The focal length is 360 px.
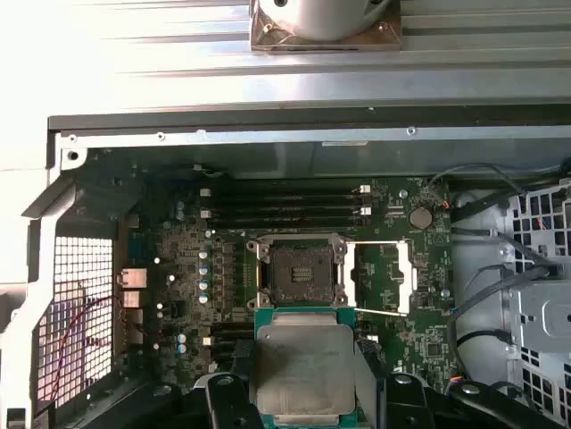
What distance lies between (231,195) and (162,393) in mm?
251

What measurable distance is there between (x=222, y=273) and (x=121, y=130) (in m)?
0.174

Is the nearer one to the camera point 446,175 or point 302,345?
point 302,345

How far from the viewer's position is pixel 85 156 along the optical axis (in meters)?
0.199

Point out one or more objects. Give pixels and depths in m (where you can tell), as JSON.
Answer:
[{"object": "cpu cover", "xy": [383, 277], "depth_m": 0.333}, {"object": "thin lever wire", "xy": [379, 312]}]

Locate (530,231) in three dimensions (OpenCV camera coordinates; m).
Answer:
(0.222, 0.012, 0.315)

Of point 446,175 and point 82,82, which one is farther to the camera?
point 82,82

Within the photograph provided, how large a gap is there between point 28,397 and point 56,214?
10.1cm

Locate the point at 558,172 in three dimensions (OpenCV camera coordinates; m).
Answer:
(0.242, -0.040, 0.307)

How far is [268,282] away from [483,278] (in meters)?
0.210

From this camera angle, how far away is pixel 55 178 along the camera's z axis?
198 millimetres

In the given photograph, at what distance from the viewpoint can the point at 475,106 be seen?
0.631ft

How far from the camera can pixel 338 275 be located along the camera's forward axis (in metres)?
0.327

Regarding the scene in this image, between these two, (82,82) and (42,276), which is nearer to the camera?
(42,276)

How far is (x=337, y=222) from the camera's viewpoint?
336 millimetres

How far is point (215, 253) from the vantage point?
33.8 centimetres

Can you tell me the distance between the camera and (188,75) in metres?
0.372

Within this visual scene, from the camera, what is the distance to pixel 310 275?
0.332 m
